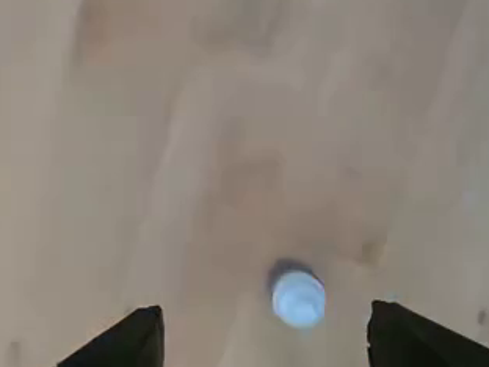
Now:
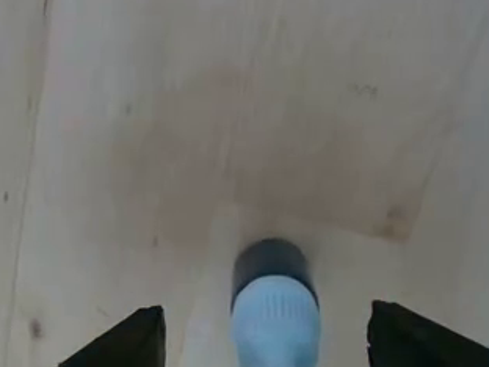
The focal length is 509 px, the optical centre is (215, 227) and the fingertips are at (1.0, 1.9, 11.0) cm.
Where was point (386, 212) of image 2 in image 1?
[361, 245]
